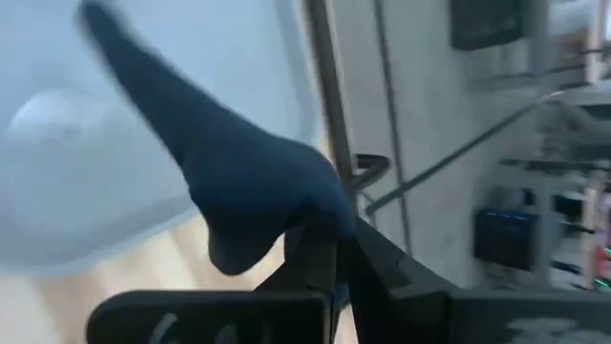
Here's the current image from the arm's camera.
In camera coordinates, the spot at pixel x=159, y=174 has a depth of 30.0 centimeters.
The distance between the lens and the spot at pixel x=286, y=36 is 37.9 centimeters.
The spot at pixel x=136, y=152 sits 28.6 centimeters from the camera.
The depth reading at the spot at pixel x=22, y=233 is 23.2 centimeters.
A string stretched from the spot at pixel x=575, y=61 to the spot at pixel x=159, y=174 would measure 344.3 centimeters.
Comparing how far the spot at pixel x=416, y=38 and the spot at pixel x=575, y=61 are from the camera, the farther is the spot at pixel x=575, y=61.
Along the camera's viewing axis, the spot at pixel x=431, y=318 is 4.4 centimeters out.
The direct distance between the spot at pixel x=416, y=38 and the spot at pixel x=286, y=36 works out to 205.4 centimeters.
